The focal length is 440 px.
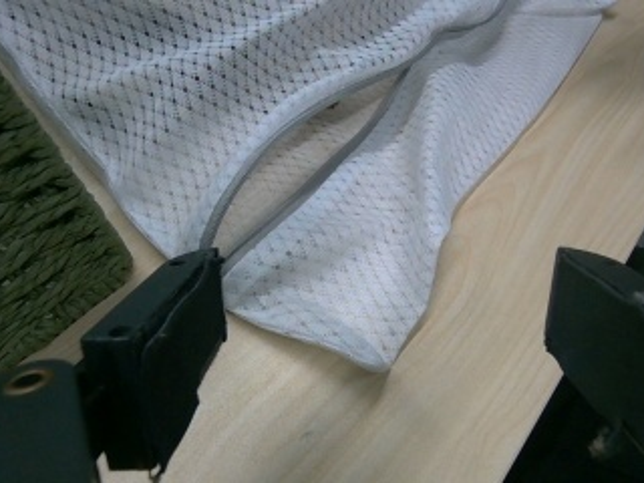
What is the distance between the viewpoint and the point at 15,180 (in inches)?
4.86

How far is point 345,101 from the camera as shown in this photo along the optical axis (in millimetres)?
244

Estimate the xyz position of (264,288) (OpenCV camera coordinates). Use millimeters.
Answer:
(-22, 18, 169)

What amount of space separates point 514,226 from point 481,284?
0.039 metres

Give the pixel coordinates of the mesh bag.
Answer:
(278,99)

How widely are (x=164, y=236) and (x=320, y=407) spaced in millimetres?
95

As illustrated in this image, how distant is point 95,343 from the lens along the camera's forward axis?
0.212 ft

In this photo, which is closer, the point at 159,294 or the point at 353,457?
the point at 159,294

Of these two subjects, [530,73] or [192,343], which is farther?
[530,73]

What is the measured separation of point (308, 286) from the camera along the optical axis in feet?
0.579

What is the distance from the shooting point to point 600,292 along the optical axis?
2.94 inches

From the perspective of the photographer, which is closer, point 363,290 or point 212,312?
point 212,312

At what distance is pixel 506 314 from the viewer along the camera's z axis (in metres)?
0.172

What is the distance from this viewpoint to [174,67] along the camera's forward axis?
0.193 metres

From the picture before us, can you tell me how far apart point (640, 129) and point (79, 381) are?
30.3cm

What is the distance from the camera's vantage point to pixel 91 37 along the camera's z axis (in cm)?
19.8

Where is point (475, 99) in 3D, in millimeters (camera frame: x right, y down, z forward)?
(88, -81, 242)

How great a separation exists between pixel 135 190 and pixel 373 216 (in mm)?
105
